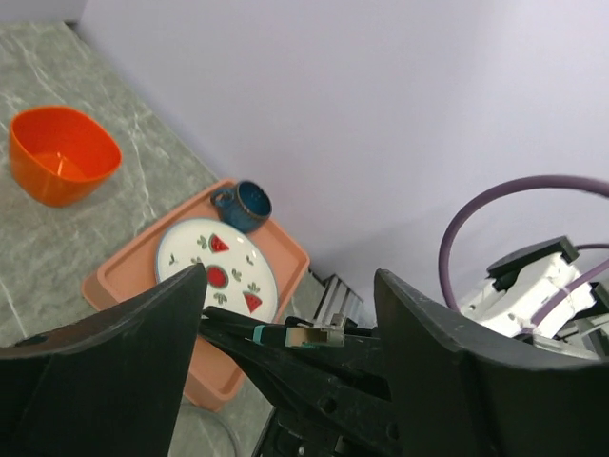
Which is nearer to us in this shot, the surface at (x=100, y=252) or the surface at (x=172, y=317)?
surface at (x=172, y=317)
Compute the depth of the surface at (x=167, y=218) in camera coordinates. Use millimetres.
539
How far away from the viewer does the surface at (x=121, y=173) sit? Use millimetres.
576
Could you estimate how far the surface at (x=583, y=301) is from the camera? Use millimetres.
389
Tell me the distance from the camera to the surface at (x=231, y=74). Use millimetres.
665
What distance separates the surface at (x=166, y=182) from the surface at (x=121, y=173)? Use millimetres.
74
